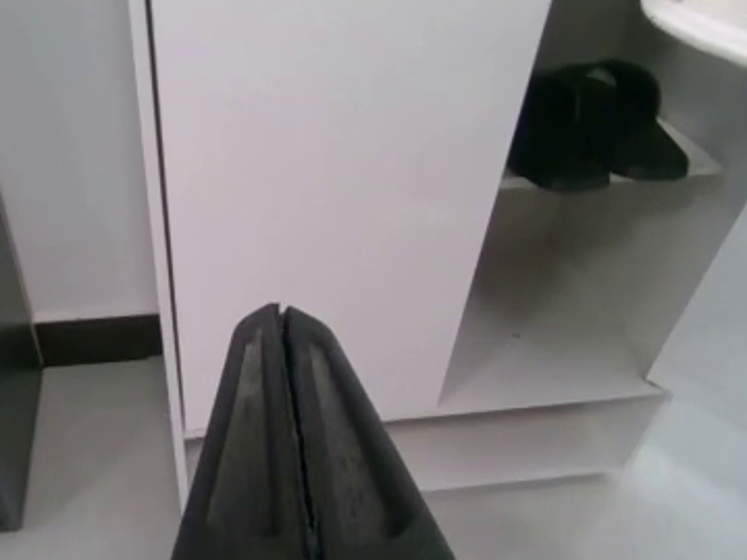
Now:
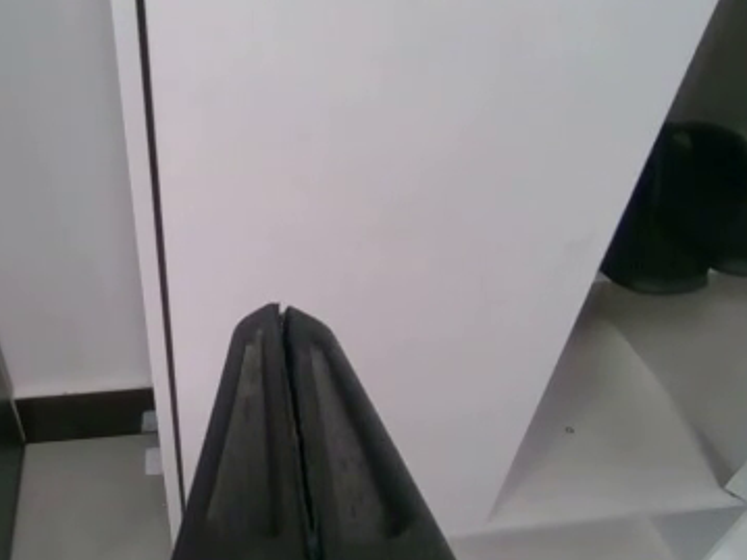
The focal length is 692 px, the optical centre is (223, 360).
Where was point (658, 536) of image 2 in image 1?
[597, 431]
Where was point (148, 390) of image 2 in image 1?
[155, 317]
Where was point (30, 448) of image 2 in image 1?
[47, 371]
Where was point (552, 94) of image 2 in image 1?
[451, 5]
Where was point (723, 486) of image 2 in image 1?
[644, 377]
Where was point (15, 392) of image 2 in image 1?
[35, 317]
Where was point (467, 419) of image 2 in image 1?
[412, 295]
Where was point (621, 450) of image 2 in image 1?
[560, 351]
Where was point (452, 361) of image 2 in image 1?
[395, 238]
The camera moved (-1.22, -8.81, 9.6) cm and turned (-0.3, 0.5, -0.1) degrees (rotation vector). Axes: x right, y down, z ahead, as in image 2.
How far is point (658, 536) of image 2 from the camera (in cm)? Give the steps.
In image 1: (597, 431)
Lens distortion: small
Corrected for the turn = (597, 431) rotated by (0.3, -0.5, 0.1) degrees = (589, 428)
Disparity in y = 428 − 536 = -108 px
Pixels from centre = 428 − 360 = 68 px
Depth = (focal length × move down − pixels from centre × move ahead) ÷ disparity = (692 × (-8.81) − 68 × 9.6) ÷ (-108) = (-6096.52 − 652.8) ÷ (-108) = -6749.32 ÷ (-108) = 62.5 cm
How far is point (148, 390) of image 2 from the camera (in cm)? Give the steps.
In image 1: (155, 317)
Lens distortion: small
Corrected for the turn = (155, 317) rotated by (0.3, -0.5, 0.1) degrees = (149, 313)
Disparity in y = 313 − 390 = -77 px
Pixels from centre = 313 − 360 = -47 px
Depth = (focal length × move down − pixels from centre × move ahead) ÷ disparity = (692 × (-8.81) − (-47) × 9.6) ÷ (-77) = (-6096.52 − (-451.2)) ÷ (-77) = -5645.32 ÷ (-77) = 73.3 cm
